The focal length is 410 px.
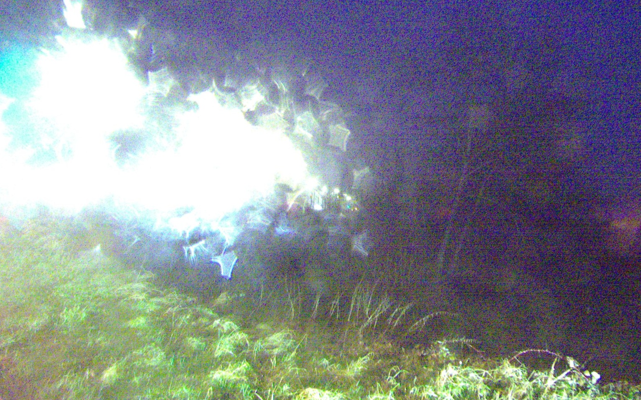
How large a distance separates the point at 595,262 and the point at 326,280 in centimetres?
6047

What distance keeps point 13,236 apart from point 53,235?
0.93 m

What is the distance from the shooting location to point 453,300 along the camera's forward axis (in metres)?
24.0

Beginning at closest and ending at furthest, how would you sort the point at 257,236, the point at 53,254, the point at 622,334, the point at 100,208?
the point at 53,254, the point at 100,208, the point at 622,334, the point at 257,236

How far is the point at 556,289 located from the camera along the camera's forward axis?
40.1 metres

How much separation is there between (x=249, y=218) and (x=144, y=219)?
10402mm

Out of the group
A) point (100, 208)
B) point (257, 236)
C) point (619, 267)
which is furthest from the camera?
point (619, 267)

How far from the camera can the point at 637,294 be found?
33491mm

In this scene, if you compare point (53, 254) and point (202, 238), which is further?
point (202, 238)

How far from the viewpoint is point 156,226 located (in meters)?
21.7

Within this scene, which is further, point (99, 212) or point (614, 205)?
point (614, 205)

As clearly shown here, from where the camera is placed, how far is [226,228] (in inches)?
1207

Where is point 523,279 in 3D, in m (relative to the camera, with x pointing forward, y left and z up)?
(27.57, -14.15, -5.34)

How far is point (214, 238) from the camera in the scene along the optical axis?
2708 centimetres

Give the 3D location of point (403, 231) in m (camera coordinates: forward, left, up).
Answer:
(24.73, -5.08, -1.85)

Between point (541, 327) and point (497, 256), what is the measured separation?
8.02 meters

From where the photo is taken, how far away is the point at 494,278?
90.3 feet

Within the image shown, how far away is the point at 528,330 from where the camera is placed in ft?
65.6

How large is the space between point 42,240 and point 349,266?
24292mm

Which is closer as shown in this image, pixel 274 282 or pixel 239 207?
pixel 274 282

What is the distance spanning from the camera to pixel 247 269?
80.3 ft

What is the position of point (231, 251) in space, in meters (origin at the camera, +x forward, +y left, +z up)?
(26.69, 5.71, -3.23)

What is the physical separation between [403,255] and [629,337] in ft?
43.4
